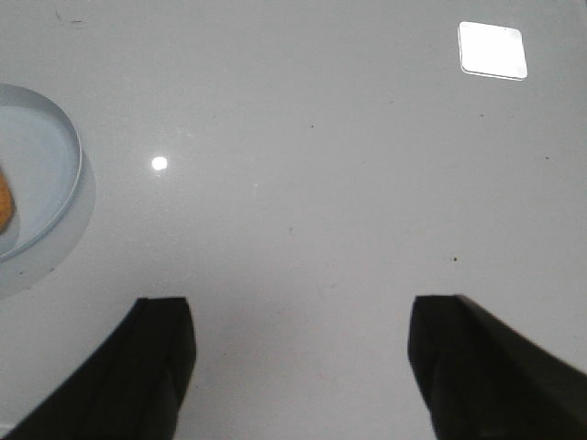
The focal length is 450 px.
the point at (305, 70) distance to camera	49 centimetres
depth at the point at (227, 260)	38 centimetres
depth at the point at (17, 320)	35 centimetres
